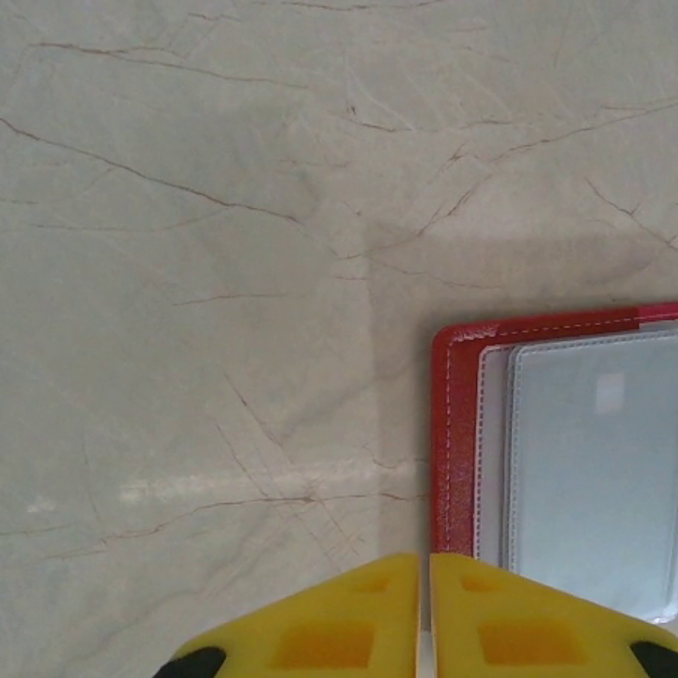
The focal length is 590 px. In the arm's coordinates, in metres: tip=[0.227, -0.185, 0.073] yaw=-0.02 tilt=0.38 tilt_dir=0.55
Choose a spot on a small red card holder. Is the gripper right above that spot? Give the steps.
Small red card holder: at (461, 344)
Spot straight below the gripper: (349, 448)
Offset right in the picture ≈ 0.026 m
Offset up in the picture ≈ 0.026 m
Picture right, in the arm's axes = (cos(yaw), sin(yaw)) = (cos(-0.02), sin(-0.02)) = (1.000, -0.020)
Picture up, in the arm's axes = (-sin(yaw), cos(yaw)) = (0.020, 1.000)
Move = offset right · picture right + offset up · picture up = 0.026 · (1.000, -0.020) + 0.026 · (0.020, 1.000) = (0.027, 0.025) m
New position = tip + move = (0.227, -0.185) + (0.027, 0.025) = (0.254, -0.160) m
Distance to move = √(0.027² + 0.025²) = 0.037 m
Lined up (within 0.02 m)? 0.037 ≥ 0.02, so no
